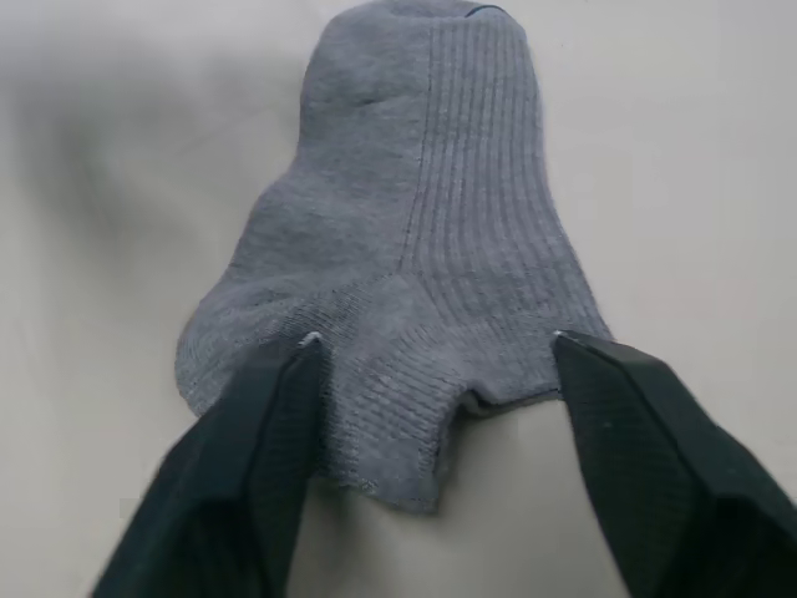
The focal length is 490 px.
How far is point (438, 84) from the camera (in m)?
0.149
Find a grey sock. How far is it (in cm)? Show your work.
Pixel: (407, 239)
Endpoints: (278, 179), (608, 333)
Span in pixels = sqrt((608 - 278)**2 + (333 - 179)**2) = 364 px
Actual span ~ 9.7 cm
Depth = focal length * actual span / span in pixels = 490 * 9.7 / 364 = 13.1 cm
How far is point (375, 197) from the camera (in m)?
0.133
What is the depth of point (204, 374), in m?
0.105
